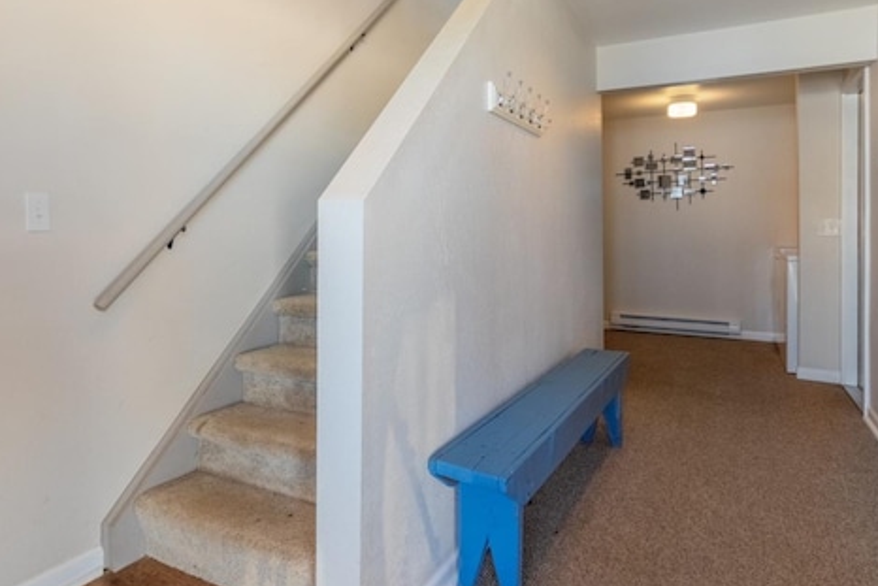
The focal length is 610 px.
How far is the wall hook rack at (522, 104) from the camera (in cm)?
243.2
